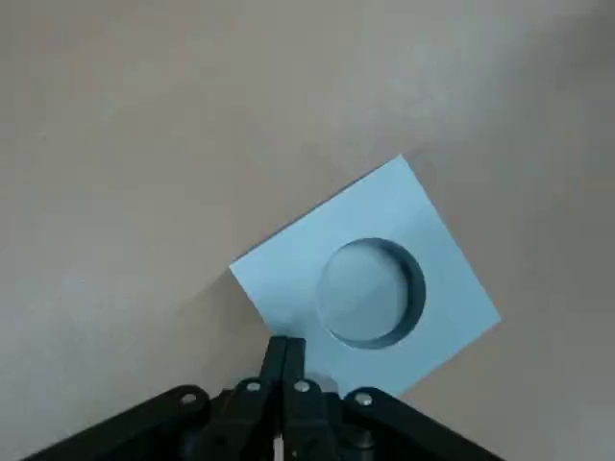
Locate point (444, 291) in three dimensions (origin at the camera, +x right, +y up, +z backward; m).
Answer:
(0.061, -0.025, -0.167)

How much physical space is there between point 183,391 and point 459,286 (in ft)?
0.403

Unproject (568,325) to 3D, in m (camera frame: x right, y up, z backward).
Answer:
(0.183, -0.063, -0.260)

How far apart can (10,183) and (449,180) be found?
27.4cm

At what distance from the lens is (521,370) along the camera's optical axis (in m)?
0.258

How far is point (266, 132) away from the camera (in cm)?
23.6

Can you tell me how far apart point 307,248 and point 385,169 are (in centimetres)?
4.9

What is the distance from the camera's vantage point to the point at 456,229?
25.0cm

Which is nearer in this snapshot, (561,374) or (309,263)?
(309,263)

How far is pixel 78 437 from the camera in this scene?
8.7 cm

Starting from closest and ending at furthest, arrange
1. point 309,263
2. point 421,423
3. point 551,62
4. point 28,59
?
point 421,423 < point 309,263 < point 28,59 < point 551,62

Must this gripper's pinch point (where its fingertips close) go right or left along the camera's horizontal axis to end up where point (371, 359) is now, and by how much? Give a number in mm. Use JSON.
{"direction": "right", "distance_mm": 36}

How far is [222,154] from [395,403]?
182 millimetres

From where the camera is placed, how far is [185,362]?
0.769ft

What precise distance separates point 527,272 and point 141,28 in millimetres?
297

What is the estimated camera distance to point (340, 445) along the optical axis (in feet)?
0.252

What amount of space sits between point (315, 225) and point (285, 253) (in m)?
0.017

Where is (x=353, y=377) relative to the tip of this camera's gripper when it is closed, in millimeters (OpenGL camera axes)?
(28, -12, -8)

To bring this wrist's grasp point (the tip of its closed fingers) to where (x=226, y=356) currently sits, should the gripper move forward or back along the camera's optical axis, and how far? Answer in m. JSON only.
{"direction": "forward", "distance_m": 0.081}

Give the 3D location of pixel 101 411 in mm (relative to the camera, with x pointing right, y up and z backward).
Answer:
(-129, -110, -230)

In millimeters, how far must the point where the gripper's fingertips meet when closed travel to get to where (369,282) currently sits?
51

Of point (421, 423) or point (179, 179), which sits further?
point (179, 179)

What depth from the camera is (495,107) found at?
0.250 metres

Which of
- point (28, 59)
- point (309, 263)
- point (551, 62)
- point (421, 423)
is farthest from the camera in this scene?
point (551, 62)

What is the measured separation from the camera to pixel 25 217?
0.730ft

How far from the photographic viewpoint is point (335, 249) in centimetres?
16.1

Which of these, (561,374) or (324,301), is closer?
(324,301)
